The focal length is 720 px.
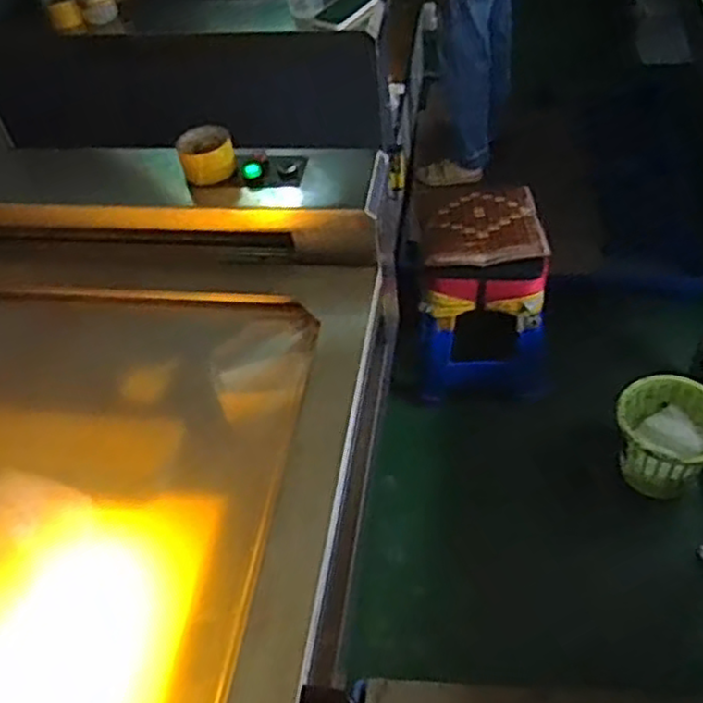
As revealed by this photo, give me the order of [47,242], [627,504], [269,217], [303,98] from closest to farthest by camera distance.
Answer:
1. [269,217]
2. [47,242]
3. [303,98]
4. [627,504]

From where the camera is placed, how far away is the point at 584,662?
166.3 centimetres

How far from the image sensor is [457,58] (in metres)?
2.388

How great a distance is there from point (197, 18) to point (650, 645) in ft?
8.037

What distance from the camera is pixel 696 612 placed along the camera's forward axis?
1.677 meters

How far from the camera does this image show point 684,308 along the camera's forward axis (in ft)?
7.005

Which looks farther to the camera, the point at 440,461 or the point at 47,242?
the point at 440,461

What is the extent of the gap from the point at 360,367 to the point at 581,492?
1.121m

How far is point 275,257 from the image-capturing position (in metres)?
1.184

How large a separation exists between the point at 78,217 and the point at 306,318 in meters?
0.449

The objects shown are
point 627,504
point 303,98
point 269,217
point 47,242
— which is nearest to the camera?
point 269,217

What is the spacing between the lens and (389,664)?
169.9 centimetres

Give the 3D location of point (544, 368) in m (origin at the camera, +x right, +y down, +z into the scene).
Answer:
(0.530, 0.045, 1.961)

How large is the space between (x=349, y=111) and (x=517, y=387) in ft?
2.863

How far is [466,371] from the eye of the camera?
6.614 feet

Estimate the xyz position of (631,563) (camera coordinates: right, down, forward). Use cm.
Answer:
(69.4, 52.4, 178.1)

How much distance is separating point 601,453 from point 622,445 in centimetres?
5.9

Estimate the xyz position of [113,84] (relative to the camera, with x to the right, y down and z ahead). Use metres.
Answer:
(-0.586, -0.660, 1.775)

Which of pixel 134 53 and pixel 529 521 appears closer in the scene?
pixel 134 53

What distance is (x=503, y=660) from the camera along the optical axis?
1.696 m

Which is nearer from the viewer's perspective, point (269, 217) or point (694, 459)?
point (269, 217)

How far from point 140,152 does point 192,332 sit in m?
0.864

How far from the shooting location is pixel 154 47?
1701mm
